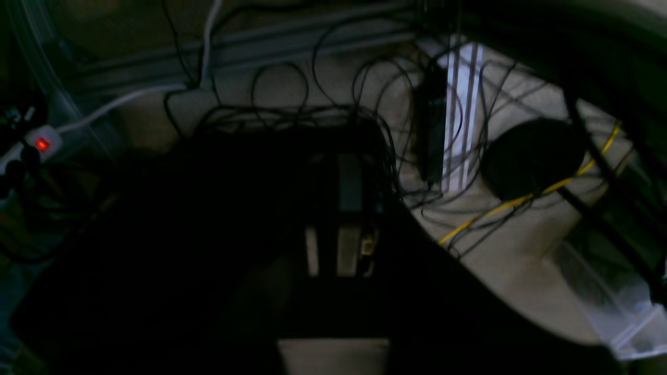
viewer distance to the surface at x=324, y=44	0.538 m.
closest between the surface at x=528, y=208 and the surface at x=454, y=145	The surface at x=454, y=145.
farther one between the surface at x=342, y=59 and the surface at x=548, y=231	The surface at x=548, y=231.
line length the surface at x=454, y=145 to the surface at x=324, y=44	0.357 m.
